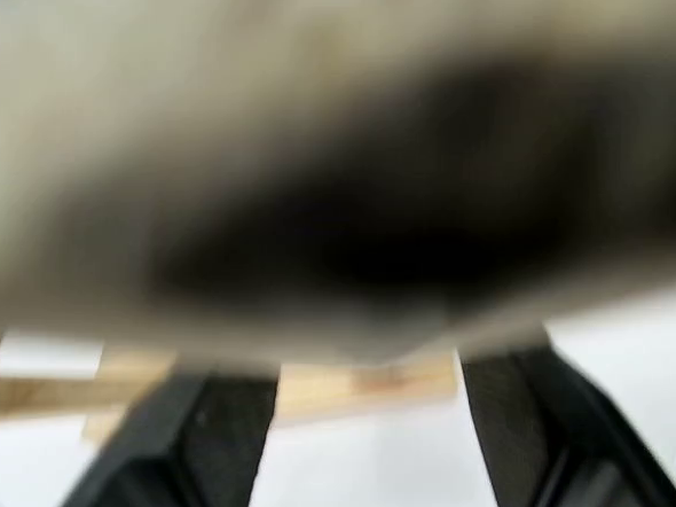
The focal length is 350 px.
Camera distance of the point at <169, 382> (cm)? Approximately 6.0 cm.
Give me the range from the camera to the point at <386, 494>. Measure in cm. Approximately 18.5 cm.
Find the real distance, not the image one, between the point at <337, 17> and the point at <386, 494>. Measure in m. Approximately 0.217 m.
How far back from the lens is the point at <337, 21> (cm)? Approximately 4.7 cm.
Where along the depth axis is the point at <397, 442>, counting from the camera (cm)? Approximately 19.8 cm.
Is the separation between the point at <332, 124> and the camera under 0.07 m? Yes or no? Yes.
